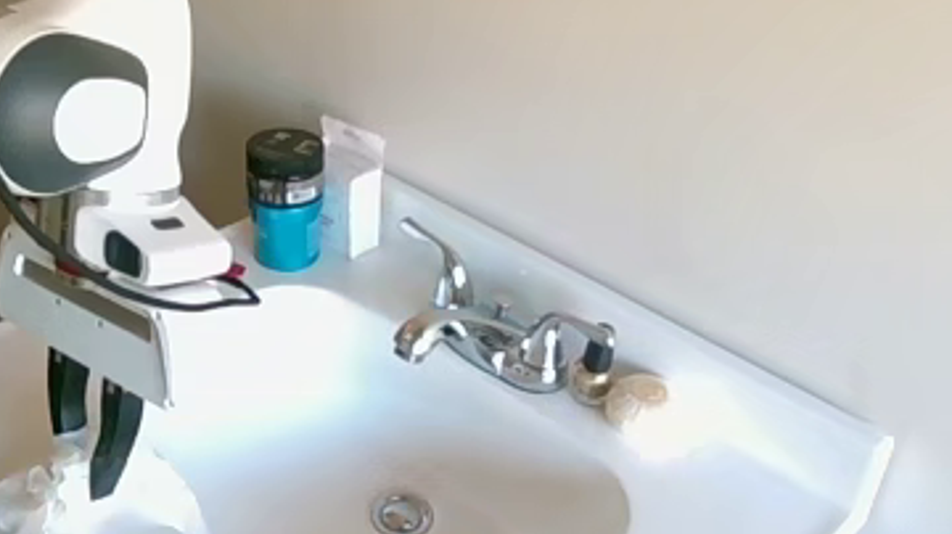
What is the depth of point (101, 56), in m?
0.543
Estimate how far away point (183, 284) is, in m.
0.621
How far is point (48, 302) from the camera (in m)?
0.691
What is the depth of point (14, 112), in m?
0.512
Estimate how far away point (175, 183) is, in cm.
65.5
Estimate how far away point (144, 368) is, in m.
0.633
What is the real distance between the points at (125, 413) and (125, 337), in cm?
6.3
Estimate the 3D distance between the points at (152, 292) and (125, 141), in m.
0.090
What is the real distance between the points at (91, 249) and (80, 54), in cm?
13.2
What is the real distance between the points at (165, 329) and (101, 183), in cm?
9.4
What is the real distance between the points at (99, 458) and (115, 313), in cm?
10.9
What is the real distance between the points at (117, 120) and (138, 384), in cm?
16.9
